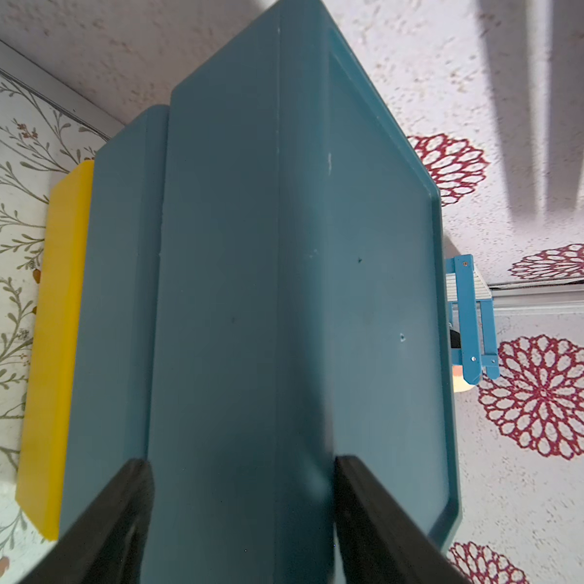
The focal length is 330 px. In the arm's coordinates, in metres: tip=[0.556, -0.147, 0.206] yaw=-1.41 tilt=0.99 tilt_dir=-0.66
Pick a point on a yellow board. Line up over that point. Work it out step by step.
Yellow board: pixel (40, 479)
Going straight down, the gripper lands at: (250, 473)
Offset right in the image ≈ -0.011 m
Offset up in the image ≈ -0.035 m
Image right, in the arm's axes = (cos(yaw), sin(yaw)) = (cos(-1.41), sin(-1.41)) = (0.160, -0.987)
Image up, in the arm's axes = (-sin(yaw), cos(yaw)) = (0.987, 0.160)
Move = offset right × image right + offset up × image up = -0.011 × (0.160, -0.987) + (-0.035) × (0.987, 0.160) = (-0.036, 0.005) m
Target = tip + move = (0.556, -0.147) + (-0.036, 0.005) = (0.520, -0.142) m
Distance to move = √((-0.036)² + 0.005²) = 0.036 m
Lined up already (within 0.02 m)? 0.036 ≥ 0.02, so no
